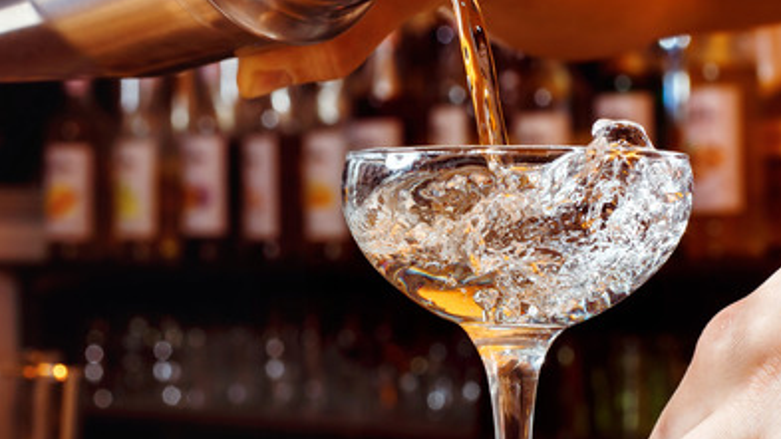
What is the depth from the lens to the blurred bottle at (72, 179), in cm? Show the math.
Opposite edges: (77, 80), (77, 256)
Actual size across the view ≈ 38.7 cm
Size in the image = 256 - 80 = 176 px
Focal length ≈ 1740 px
Depth = focal length × actual size / size in the image = 1740 × 38.7 / 176 = 382.6 cm
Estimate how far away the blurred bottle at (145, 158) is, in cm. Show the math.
Opposite edges: (142, 78), (145, 262)
Actual size across the view ≈ 39.0 cm
Size in the image = √((145 - 142)² + (262 - 78)²) = 184 px
Depth = focal length × actual size / size in the image = 1740 × 39.0 / 184 = 368.8 cm
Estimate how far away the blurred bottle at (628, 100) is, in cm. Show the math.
Opposite edges: (655, 44), (655, 144)
Actual size across the view ≈ 17.2 cm
Size in the image = 144 - 44 = 100 px
Depth = focal length × actual size / size in the image = 1740 × 17.2 / 100 = 299.3 cm
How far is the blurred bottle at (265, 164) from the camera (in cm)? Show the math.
Opposite edges: (271, 93), (271, 260)
Actual size across the view ≈ 33.1 cm
Size in the image = 260 - 93 = 167 px
Depth = focal length × actual size / size in the image = 1740 × 33.1 / 167 = 344.9 cm
